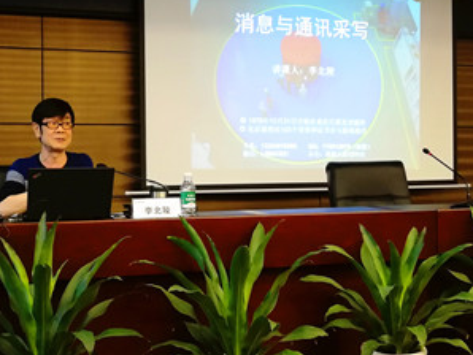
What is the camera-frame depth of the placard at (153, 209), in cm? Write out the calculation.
Opposite edges: (131, 209), (181, 207)
Physical size parallel to the image plane ≈ 20.5 cm
Apparent size = sqrt((181 - 131)^2 + (209 - 207)^2) = 50 px
Focal length ≈ 680 px
Distance from the camera = focal length * physical size / apparent size = 680 * 20.5 / 50 = 278.8 cm
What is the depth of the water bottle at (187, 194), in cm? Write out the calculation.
Opposite edges: (186, 173), (189, 216)
Physical size parallel to the image plane ≈ 18.0 cm
Apparent size = sqrt((189 - 186)^2 + (216 - 173)^2) = 43 px
Distance from the camera = focal length * physical size / apparent size = 680 * 18.0 / 43 = 284.7 cm
